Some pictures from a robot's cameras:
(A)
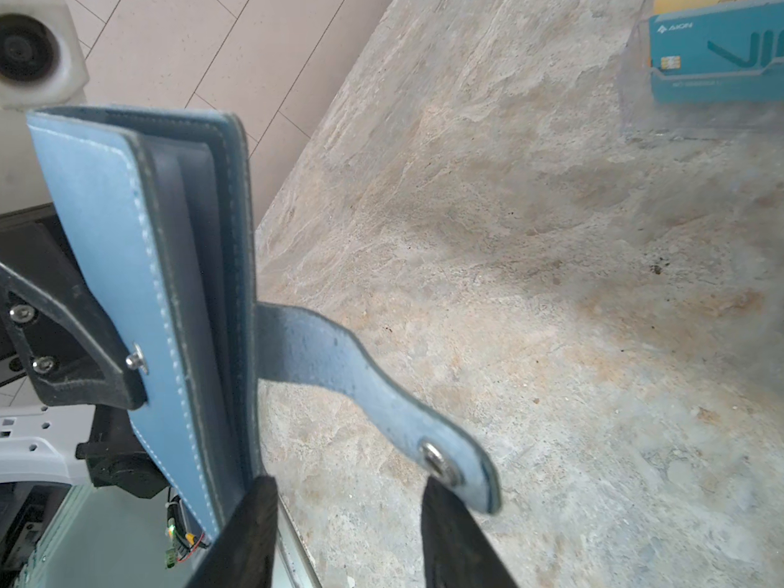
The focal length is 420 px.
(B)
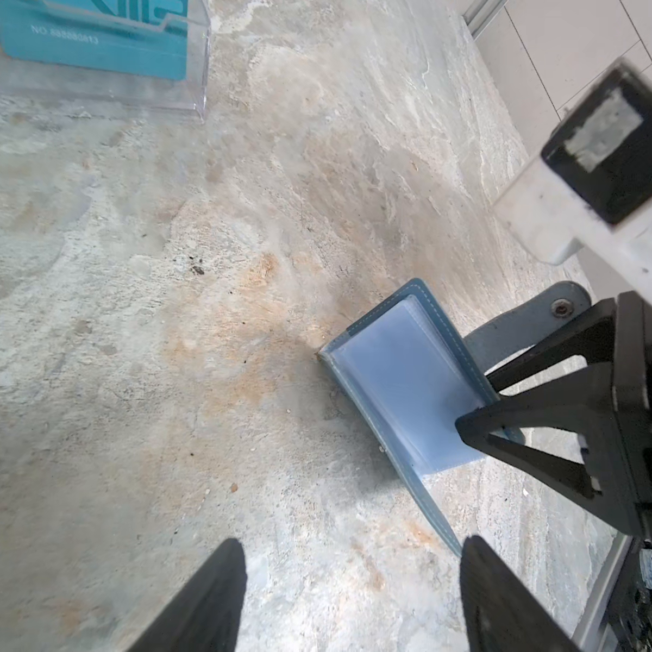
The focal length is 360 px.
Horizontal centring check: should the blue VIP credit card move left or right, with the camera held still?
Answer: Right.
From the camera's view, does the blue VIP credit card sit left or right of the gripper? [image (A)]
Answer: Right.
